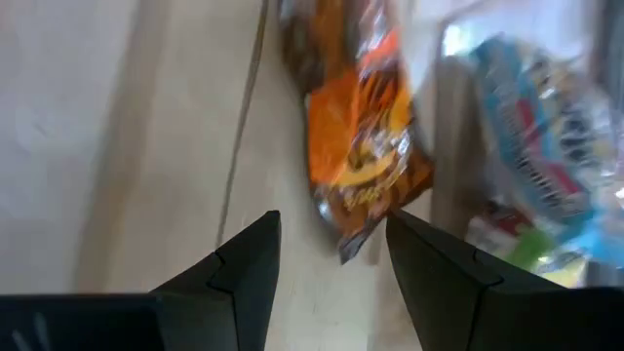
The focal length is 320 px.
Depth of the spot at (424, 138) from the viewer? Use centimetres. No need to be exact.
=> 18 centimetres.
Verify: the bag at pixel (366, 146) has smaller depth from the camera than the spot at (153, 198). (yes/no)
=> No.
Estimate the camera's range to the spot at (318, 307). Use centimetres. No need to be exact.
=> 15 centimetres.
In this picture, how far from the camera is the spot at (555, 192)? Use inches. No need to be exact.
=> 6 inches.
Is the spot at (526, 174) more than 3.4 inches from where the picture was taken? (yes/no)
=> Yes.
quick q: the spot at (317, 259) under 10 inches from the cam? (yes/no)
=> Yes.
